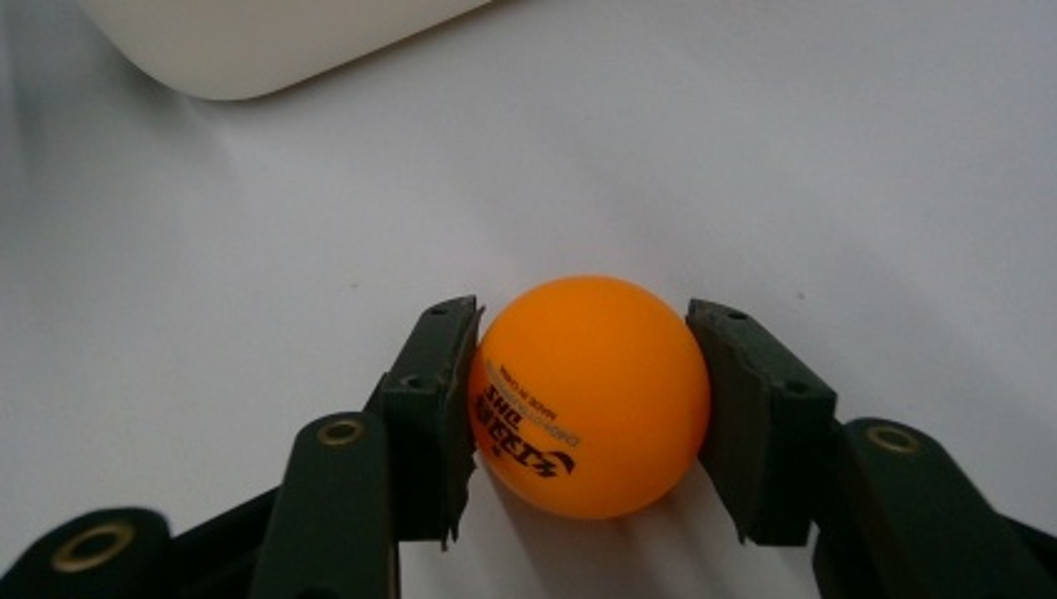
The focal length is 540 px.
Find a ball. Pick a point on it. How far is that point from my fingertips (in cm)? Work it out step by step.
Where the fingertips would meet: pixel (570, 330), depth ~ 11.2 cm
Ball: pixel (589, 373), depth ~ 6.4 cm
Forward = object depth - fingertip depth = 6.4 - 11.2 = -4.8 cm
Right of the fingertips ~ -0.1 cm
Down from the fingertips ~ 0.2 cm
Distance = sqrt(forward**2 + right**2 + down**2) = sqrt((-4.8)**2 + (-0.1)**2 + 0.2**2) = 4.8 cm
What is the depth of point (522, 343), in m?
0.069
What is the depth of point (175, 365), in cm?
12.7
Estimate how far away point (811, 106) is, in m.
0.152
